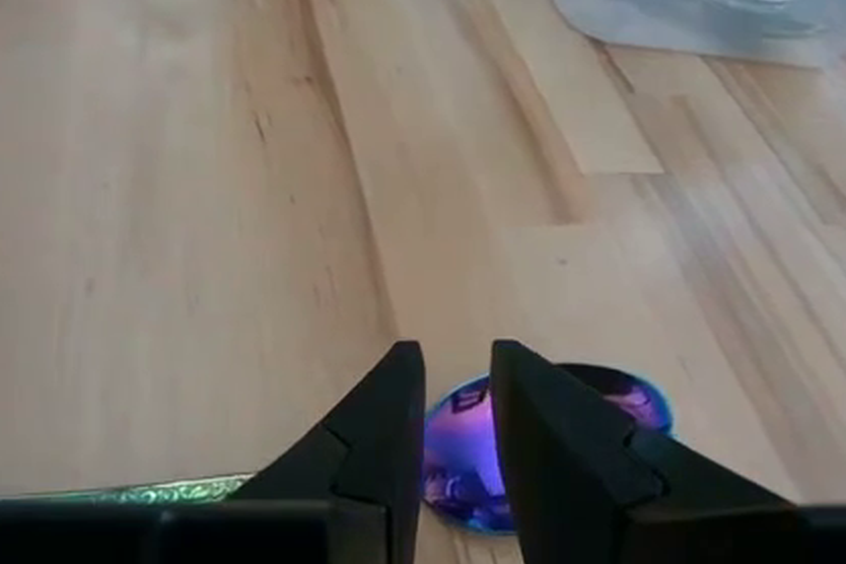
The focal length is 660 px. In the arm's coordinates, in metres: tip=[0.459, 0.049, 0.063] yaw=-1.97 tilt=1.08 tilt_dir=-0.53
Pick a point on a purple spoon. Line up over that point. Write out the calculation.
Purple spoon: at (473, 457)
Where the gripper would land: (378, 509)
Gap right in the picture ≈ 0.021 m
Gap up in the picture ≈ 0.011 m
Picture right, in the arm's axes = (cos(yaw), sin(yaw)) = (cos(-1.97), sin(-1.97)) = (-0.389, -0.921)
Picture up, in the arm's axes = (-sin(yaw), cos(yaw)) = (0.921, -0.389)
Move = gap right * picture right + gap up * picture up = 0.021 * (-0.389, -0.921) + 0.011 * (0.921, -0.389) = (0.002, -0.024) m
Target = tip + move = (0.459, 0.049) + (0.002, -0.024) = (0.461, 0.025) m
Length of the move = sqrt(0.002^2 + (-0.024)^2) = 0.024 m
Lined up already (within 0.02 m)? 0.024 >= 0.02, so no
